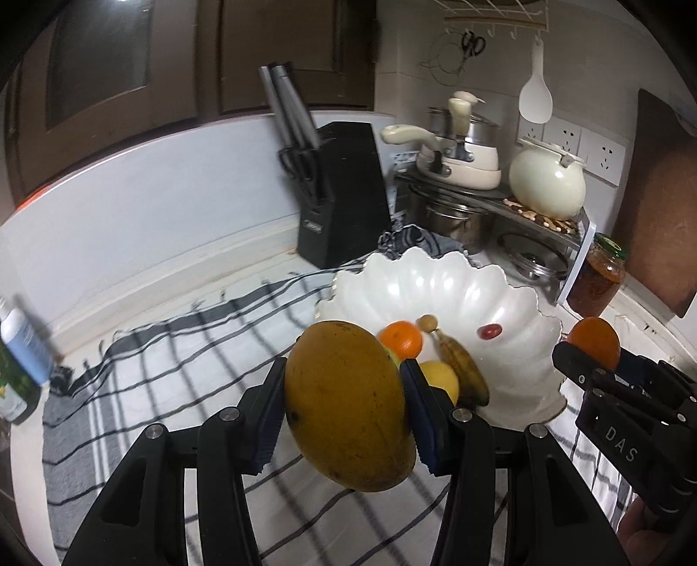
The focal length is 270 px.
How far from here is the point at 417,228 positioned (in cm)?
46.8

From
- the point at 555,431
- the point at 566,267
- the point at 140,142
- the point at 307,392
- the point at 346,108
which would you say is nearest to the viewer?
the point at 307,392

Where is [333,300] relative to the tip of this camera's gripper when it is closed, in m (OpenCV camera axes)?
(-0.013, -0.030, 0.159)

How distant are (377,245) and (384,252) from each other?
0.065ft

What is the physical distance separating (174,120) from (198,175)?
0.329 ft

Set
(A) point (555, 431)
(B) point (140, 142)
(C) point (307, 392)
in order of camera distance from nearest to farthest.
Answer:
(C) point (307, 392)
(A) point (555, 431)
(B) point (140, 142)

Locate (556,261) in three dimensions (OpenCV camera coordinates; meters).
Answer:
(0.440, -0.073, 0.430)

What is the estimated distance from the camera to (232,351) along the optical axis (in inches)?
11.82

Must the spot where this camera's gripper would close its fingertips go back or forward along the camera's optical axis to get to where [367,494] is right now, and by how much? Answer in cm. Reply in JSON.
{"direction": "forward", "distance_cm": 5.0}

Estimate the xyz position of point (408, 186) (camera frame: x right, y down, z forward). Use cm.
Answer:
(12.7, -22.0, 49.5)

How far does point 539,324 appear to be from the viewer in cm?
27.0

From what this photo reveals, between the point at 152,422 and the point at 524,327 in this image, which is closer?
the point at 152,422

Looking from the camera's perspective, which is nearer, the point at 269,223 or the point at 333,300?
the point at 333,300

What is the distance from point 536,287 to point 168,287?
0.653m

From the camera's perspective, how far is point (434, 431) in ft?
0.221

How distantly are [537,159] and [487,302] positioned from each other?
0.270m

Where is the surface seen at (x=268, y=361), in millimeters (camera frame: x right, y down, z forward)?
(-89, 75, 293)

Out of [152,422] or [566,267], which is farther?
[566,267]

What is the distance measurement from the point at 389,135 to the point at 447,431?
35.4 cm

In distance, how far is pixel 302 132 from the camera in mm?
295

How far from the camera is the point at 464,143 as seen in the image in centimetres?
38.1

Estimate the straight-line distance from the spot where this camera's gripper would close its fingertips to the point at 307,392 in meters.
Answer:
0.043

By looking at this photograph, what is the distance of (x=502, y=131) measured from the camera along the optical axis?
0.450m

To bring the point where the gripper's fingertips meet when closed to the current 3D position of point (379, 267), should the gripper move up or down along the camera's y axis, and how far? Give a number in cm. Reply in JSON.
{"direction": "up", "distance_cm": 7.2}

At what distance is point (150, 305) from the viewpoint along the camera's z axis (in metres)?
0.348

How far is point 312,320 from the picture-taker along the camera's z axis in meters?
0.346

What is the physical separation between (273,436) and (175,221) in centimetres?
38.3
